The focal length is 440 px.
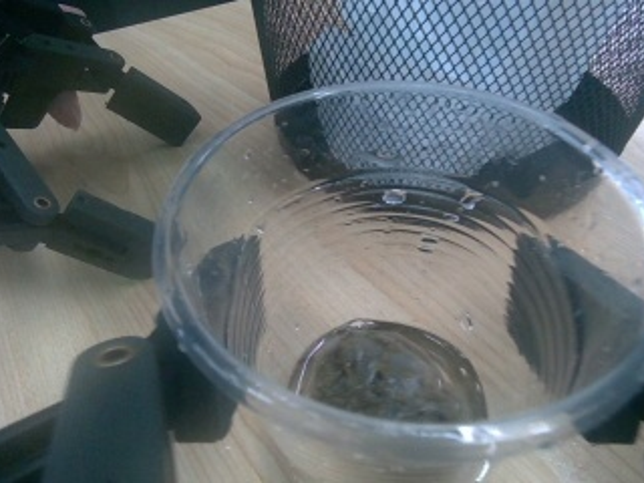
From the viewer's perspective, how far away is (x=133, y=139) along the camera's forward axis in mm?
249

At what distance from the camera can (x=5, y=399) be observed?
0.144 metres

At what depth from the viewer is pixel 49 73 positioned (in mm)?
186

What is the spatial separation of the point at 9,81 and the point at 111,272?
0.089 meters

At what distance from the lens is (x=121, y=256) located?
0.527ft

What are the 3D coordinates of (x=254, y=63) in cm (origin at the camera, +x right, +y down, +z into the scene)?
(-4.8, -12.8, 31.7)

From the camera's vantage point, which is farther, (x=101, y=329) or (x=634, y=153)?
(x=634, y=153)

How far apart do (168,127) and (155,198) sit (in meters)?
0.045

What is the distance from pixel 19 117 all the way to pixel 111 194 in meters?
0.047

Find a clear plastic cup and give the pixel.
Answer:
[417,302]

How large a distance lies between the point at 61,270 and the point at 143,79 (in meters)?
0.100

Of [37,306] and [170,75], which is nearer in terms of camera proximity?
[37,306]

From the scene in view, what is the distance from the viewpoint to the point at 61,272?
0.181m

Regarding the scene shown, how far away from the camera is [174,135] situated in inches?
9.35

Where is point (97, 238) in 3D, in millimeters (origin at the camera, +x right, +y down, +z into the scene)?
(-77, -1, 155)

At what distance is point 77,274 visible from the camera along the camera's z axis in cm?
17.9

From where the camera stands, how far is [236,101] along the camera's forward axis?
0.908 ft
